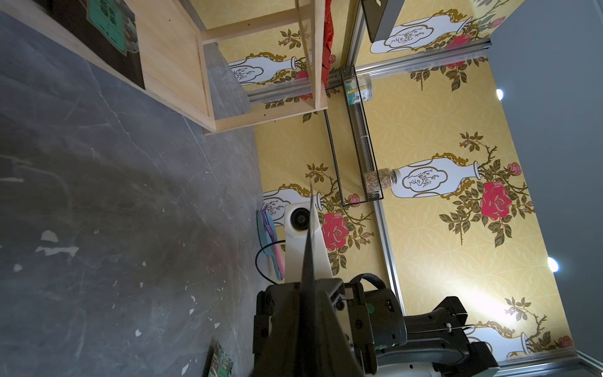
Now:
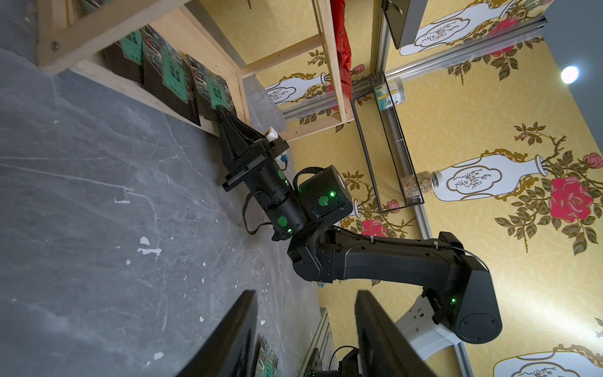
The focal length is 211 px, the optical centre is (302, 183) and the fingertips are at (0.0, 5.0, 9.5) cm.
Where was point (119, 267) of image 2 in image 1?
[3, 276]
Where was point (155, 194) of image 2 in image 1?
[70, 172]
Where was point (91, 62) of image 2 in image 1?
out of view
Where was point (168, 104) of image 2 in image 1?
[95, 51]
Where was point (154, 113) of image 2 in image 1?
[72, 60]
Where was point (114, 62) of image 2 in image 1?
out of view
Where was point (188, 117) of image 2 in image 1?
[128, 75]
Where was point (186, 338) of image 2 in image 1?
[113, 361]
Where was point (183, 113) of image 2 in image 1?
[119, 68]
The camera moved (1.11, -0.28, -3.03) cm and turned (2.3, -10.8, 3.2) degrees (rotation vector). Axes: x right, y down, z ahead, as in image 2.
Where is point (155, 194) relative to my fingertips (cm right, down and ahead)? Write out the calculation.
Match in image 1: (70, 172)
Lens distortion: small
Corrected for the turn = (70, 172) rotated by (-2.3, 10.8, -3.2) degrees = (144, 191)
Shift in x = 144 - 155 = -11 px
Pixels from centre = 144 - 302 = -158 px
Depth = (focal length · move right - pixels from centre · move ahead) / shift = (211 · 1.11 - (-158) · (-3.03)) / (-11) = (234.21 - 478.74) / (-11) = -244.53 / (-11) = 22.2 cm
Right of the camera ≈ -15.6 cm
Down from the camera ≈ 1.2 cm
From the fingertips = (right, down, depth) - fingertips = (-15.6, 1.2, 22.2) - (0.0, 5.0, 9.5) = (-15.6, -3.8, 12.7) cm
If I closed now, would that point be between the fingertips? no
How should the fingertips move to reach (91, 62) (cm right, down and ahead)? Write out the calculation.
Match in image 1: out of view, so can't triangulate
Estimated depth ≈ 16.6 cm
Right of the camera ≈ -16.7 cm
Down from the camera ≈ -8.9 cm
From the fingertips = (right, down, depth) - fingertips = (-16.7, -8.9, 16.6) - (0.0, 5.0, 9.5) = (-16.7, -13.9, 7.1) cm
If I closed now, would that point be between the fingertips? no
